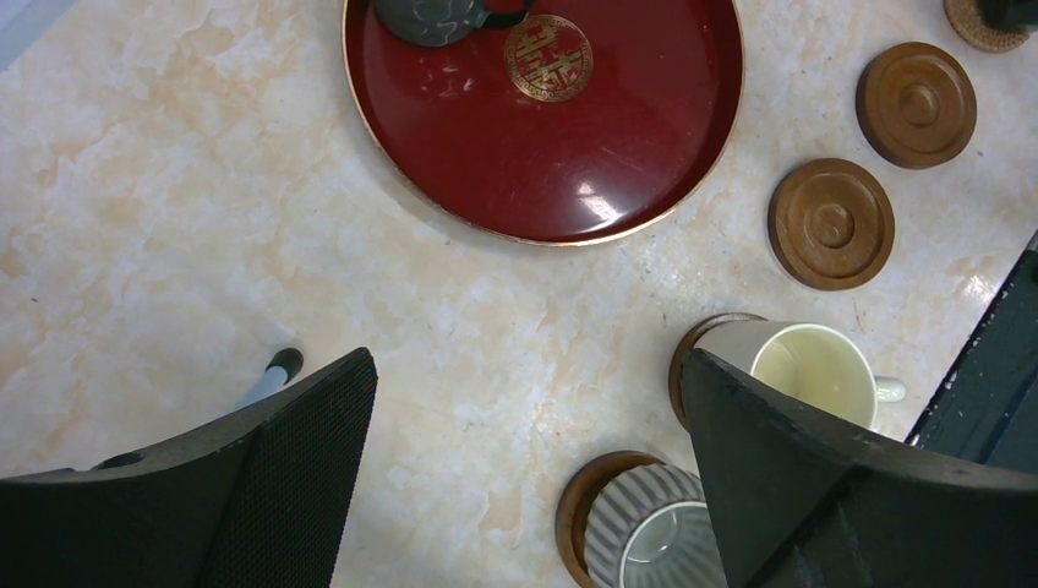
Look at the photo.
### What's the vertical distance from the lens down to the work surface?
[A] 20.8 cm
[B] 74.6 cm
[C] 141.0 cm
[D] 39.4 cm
[D] 39.4 cm

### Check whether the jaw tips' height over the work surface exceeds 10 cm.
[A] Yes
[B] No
[A] Yes

